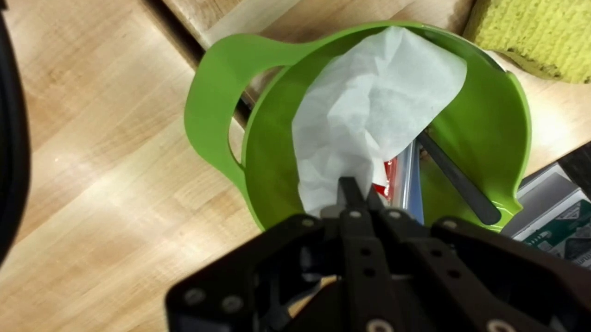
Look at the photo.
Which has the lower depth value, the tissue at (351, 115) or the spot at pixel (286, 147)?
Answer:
The nearer one is the tissue at (351, 115).
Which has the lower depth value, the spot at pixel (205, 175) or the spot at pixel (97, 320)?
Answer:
The nearer one is the spot at pixel (205, 175).
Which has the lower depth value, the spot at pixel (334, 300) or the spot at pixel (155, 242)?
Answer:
The nearer one is the spot at pixel (334, 300).
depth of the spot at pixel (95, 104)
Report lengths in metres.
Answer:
Somewhere near 0.296 m.
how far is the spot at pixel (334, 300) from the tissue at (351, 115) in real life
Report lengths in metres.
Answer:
Estimated: 0.103 m.
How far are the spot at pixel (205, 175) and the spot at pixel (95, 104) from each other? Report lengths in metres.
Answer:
Around 0.112 m.
